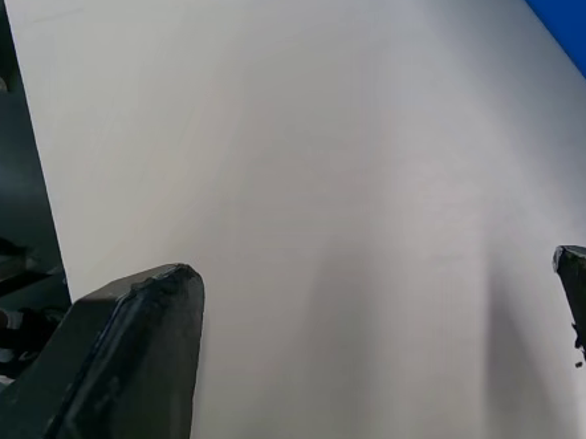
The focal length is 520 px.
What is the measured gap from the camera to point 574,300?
90 mm

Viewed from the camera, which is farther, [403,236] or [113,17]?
[113,17]

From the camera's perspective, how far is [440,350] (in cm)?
13.0

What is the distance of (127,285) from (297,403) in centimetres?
6.6

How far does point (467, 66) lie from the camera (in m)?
0.181

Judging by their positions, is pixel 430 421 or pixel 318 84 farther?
pixel 318 84

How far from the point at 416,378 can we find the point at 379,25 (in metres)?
0.133

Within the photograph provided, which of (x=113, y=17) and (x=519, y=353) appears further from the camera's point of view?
(x=113, y=17)

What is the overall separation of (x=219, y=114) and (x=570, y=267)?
0.431ft

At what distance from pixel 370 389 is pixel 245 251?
0.055 m

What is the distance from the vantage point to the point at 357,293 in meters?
0.143

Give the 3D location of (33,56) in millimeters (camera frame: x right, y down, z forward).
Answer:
(-103, -65, 220)

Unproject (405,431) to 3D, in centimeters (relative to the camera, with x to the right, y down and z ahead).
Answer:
(2.7, 5.1, 12.1)

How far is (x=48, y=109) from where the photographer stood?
0.202m

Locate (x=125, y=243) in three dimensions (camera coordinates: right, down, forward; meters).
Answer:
(-0.051, 0.008, 0.165)

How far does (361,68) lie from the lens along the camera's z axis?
0.188 metres

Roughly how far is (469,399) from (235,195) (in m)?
0.092

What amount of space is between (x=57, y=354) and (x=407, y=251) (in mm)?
104

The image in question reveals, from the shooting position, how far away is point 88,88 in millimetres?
206

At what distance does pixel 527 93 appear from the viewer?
0.170 metres

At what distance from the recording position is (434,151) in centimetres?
16.4
